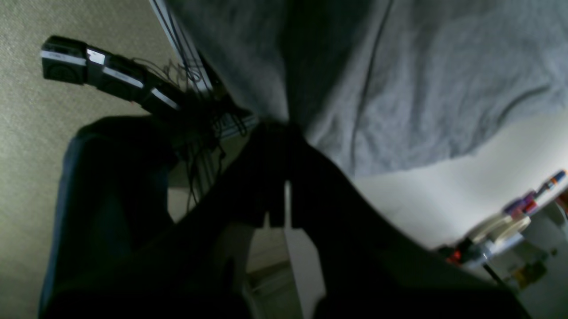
By what amount is the spot at (13, 227) deeper than the spot at (474, 230)? Approx. 0.270 metres
Estimate depth: the spot at (7, 139). Approx. 0.725 metres
From where this photo was taken, how far away is the spot at (14, 165)? Approx. 0.784 metres
What's the camera depth reading for the spot at (54, 85)? Approx. 0.686 metres
